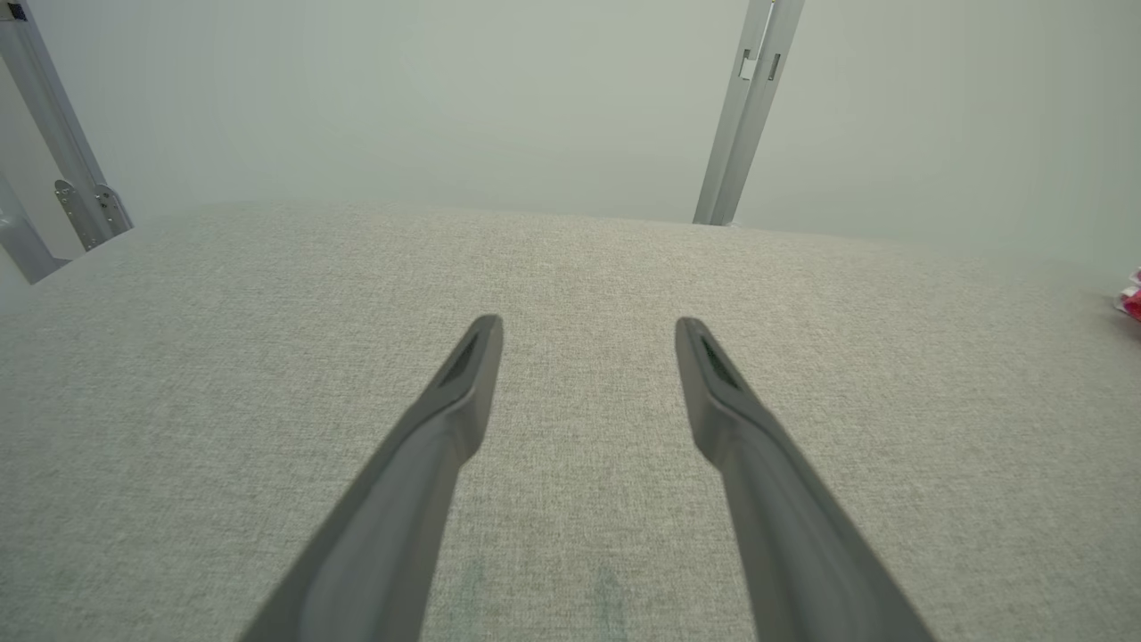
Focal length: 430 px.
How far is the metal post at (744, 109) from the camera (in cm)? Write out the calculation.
Physical size ≈ 7.0 cm
Opposite edges: (723, 104), (766, 116)
Size in the image = √((766 - 723)² + (116 - 104)²) = 45 px
Depth = focal length × physical size / size in the image = 430 × 7.0 / 45 = 66.9 cm
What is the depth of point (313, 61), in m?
0.588
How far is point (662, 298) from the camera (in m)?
0.299
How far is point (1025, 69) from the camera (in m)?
0.597
